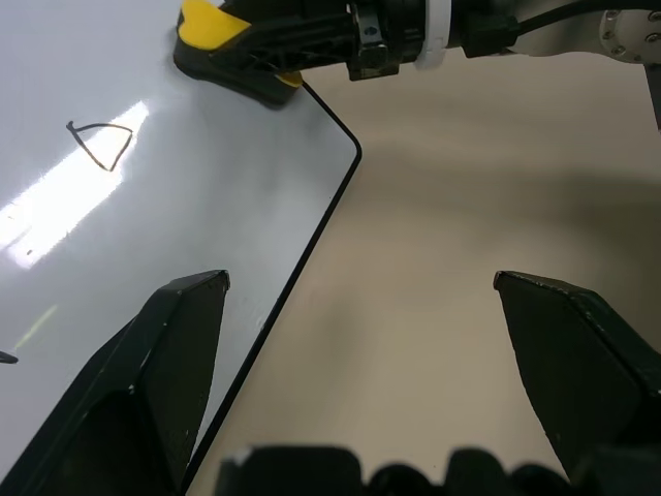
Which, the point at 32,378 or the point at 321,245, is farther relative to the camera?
the point at 321,245

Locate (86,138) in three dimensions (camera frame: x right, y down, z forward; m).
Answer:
(-0.104, -0.047, 0.172)

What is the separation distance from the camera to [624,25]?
0.632ft

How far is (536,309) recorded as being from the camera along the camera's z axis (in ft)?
0.28

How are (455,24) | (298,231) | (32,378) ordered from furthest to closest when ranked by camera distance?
(298,231) → (455,24) → (32,378)

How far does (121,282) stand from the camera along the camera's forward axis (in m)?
0.17

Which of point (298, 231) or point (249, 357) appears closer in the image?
point (249, 357)

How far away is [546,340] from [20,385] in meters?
0.16

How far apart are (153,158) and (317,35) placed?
94 millimetres

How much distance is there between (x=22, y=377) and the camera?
137 millimetres

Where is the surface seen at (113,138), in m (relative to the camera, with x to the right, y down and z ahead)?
(-0.096, -0.049, 0.179)

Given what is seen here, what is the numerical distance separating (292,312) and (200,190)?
7.8cm

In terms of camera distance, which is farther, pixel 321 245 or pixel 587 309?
pixel 321 245

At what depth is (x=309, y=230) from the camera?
0.777 feet

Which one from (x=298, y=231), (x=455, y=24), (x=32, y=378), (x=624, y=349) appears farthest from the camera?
(x=298, y=231)

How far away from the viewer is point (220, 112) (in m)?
0.22

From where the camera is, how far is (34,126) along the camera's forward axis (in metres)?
0.16

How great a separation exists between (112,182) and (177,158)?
34mm

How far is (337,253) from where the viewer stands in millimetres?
243

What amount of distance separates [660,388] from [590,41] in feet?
0.69

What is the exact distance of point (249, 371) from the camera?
7.58 inches

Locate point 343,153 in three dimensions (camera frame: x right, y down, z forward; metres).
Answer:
(0.009, -0.065, 0.275)
